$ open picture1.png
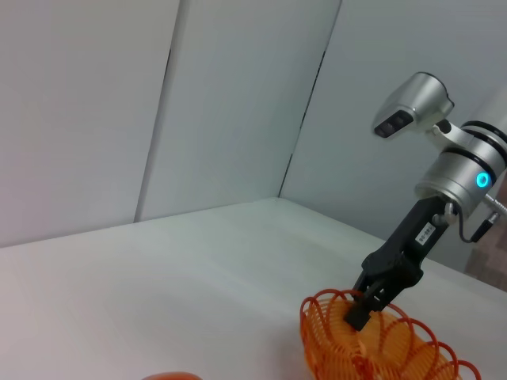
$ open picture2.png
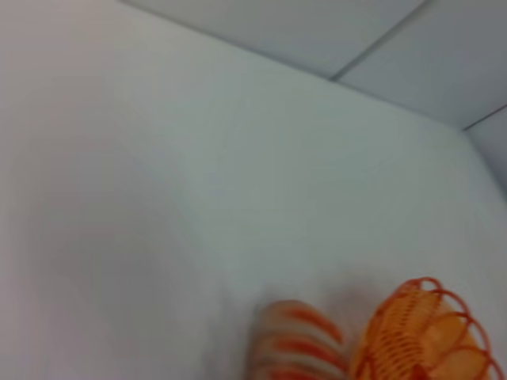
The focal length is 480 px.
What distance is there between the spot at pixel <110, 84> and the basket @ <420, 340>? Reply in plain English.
The Euclidean distance from the spot at pixel <110, 84> to the basket @ <420, 340> measures 0.286 metres.
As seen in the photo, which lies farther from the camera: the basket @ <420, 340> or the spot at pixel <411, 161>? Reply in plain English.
Looking at the basket @ <420, 340> and the spot at pixel <411, 161>, the one further back is the spot at pixel <411, 161>.
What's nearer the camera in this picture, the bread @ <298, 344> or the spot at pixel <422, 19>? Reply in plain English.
Out of the bread @ <298, 344> and the spot at pixel <422, 19>, closest to the camera is the bread @ <298, 344>.
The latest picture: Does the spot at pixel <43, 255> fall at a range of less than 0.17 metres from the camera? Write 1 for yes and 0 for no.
0
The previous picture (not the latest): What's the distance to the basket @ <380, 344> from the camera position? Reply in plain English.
Seen from the camera, the basket @ <380, 344> lies at a depth of 0.414 metres.
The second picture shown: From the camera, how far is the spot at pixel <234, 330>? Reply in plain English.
The spot at pixel <234, 330> sits 0.272 metres from the camera.
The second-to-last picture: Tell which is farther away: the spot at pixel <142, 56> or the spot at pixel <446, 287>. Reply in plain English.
Of the spot at pixel <142, 56> and the spot at pixel <446, 287>, the one sitting further away is the spot at pixel <446, 287>.
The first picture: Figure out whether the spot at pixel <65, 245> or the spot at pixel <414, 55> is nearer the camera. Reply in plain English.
Out of the spot at pixel <414, 55> and the spot at pixel <65, 245>, closest to the camera is the spot at pixel <65, 245>.
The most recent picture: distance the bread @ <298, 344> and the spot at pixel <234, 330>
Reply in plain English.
The bread @ <298, 344> and the spot at pixel <234, 330> sit about 0.038 metres from each other.
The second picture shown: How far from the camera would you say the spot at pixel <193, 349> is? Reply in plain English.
The estimated depth of the spot at pixel <193, 349> from the camera is 0.247 metres.
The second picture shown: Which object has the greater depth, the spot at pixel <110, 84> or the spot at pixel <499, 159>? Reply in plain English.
Of the spot at pixel <110, 84> and the spot at pixel <499, 159>, the one farther from the camera is the spot at pixel <499, 159>.
